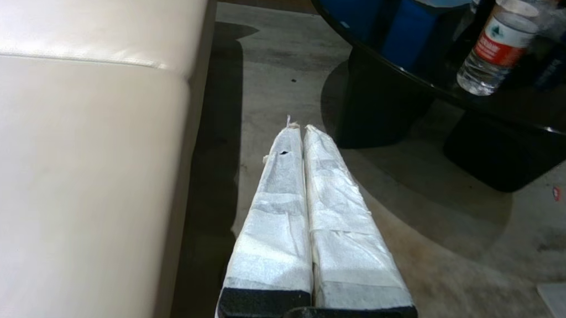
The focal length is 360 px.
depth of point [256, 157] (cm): 103.7
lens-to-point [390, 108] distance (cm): 102.2
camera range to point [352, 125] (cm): 105.1
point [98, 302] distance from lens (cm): 27.2
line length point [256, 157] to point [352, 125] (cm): 29.4
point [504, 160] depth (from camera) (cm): 106.5
